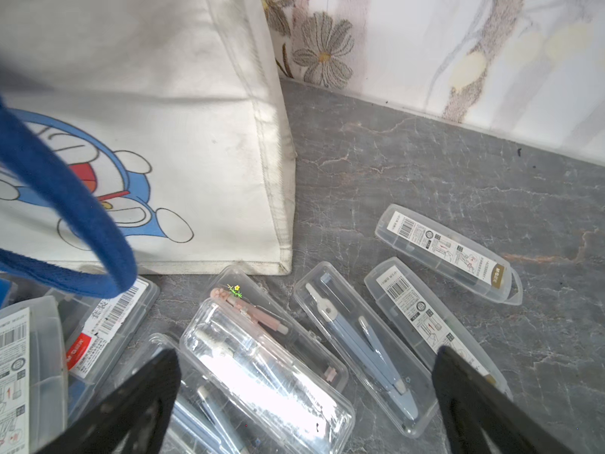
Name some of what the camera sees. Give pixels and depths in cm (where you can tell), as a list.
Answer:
- clear compass case (266, 371)
- bag (188, 117): 13.2 cm

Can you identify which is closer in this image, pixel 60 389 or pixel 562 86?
pixel 60 389

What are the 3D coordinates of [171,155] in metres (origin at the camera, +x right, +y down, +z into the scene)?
(-0.079, -0.041, 0.154)

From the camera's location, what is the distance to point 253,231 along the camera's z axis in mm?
228

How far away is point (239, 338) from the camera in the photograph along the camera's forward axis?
0.697 feet

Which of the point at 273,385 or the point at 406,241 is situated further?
the point at 406,241

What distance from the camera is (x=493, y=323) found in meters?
0.243

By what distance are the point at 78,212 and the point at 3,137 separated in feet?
0.108

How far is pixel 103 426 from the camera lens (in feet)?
0.210

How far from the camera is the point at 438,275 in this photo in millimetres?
264

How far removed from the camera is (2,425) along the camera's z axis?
0.556ft

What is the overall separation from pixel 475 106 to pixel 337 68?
0.695 ft

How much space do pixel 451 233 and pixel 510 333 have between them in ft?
0.320

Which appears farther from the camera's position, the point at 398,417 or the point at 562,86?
the point at 562,86

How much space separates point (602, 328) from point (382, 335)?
211mm

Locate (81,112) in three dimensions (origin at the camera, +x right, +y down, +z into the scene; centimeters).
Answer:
(-10.6, -5.1, 12.1)

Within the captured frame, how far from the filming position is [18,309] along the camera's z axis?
0.203m

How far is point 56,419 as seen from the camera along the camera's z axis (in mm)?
178
